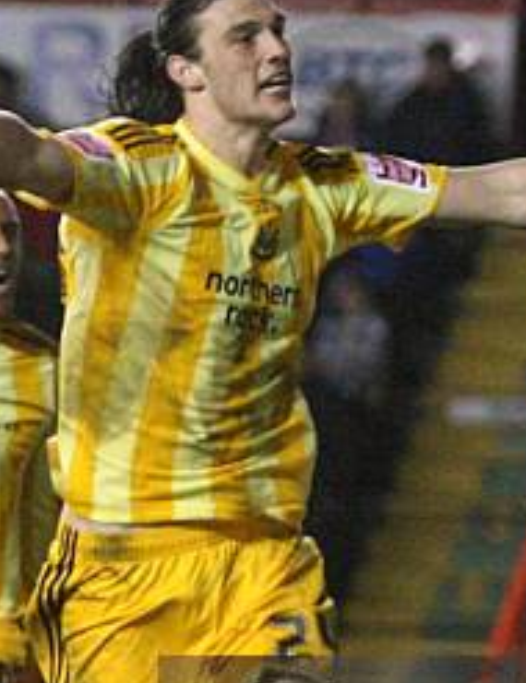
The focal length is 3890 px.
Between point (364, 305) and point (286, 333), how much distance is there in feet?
35.7

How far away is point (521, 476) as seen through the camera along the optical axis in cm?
2075

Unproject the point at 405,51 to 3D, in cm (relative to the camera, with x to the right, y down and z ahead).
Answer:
(73, -149, 2008)

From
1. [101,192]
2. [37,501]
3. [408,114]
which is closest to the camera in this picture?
[101,192]

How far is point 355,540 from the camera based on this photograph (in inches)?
791

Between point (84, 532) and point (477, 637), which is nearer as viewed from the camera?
point (84, 532)

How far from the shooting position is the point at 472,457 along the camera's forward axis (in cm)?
2093

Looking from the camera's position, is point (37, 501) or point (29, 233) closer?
point (37, 501)

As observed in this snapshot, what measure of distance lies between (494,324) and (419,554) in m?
1.67

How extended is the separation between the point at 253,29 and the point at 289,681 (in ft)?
4.70

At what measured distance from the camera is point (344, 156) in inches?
348

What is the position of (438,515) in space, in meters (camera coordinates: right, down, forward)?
(0.93, 0.92, 20.62)

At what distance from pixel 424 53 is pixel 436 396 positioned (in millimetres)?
2250

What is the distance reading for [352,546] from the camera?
20003 millimetres

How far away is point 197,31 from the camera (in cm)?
862

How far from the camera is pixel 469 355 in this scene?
21.4m

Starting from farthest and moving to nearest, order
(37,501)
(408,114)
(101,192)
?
1. (408,114)
2. (37,501)
3. (101,192)

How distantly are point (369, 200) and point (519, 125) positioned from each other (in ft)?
40.3

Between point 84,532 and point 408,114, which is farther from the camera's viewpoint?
point 408,114

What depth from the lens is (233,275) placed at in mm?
8485

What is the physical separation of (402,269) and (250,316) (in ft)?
38.5

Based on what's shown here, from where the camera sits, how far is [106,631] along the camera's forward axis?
8.62m

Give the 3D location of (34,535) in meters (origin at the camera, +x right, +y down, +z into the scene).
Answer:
(-0.62, 0.52, 10.52)
